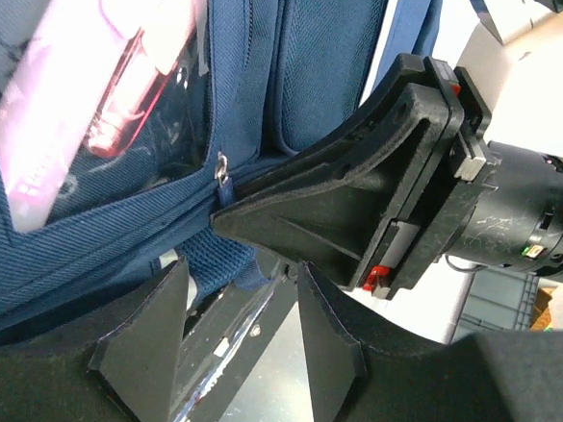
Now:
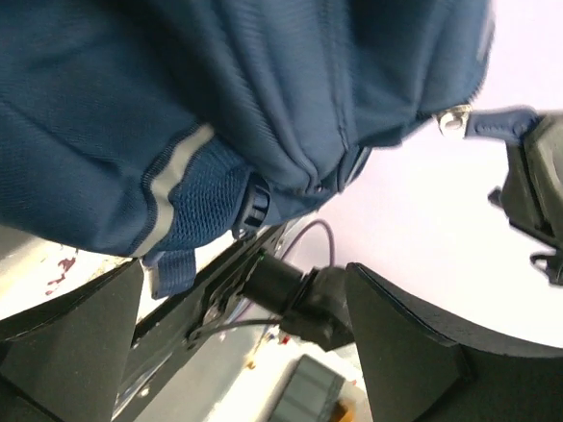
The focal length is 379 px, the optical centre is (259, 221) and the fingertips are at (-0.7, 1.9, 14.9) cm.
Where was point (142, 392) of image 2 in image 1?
[253, 332]
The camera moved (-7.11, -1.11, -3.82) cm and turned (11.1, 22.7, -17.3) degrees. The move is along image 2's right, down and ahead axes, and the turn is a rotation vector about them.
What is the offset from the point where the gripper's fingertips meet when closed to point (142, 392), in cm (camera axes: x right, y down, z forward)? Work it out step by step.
Same point in image 1: (253, 332)
Lens distortion: small
Without the rotation = (253, 332) rotated by (-11.1, -22.7, 17.3) degrees = (33, 402)
Shift in x = 33 − 142 = -109 px
Pixels from centre = 33 − 259 = -226 px
Depth = (focal length × move right − pixels from centre × move ahead) ÷ shift = (379 × (-7.11) − (-226) × (-3.82)) ÷ (-109) = (-2694.69 − 863.32) ÷ (-109) = -3558.01 ÷ (-109) = 32.6 cm
Right of the camera ≈ -10.1 cm
Down from the camera ≈ 14.9 cm
Offset = (right, down, depth) − fingertips = (-10.1, 14.9, 32.6) − (-0.7, 1.9, 14.9) = (-9.4, 13.0, 17.7) cm
Between the fingers? no
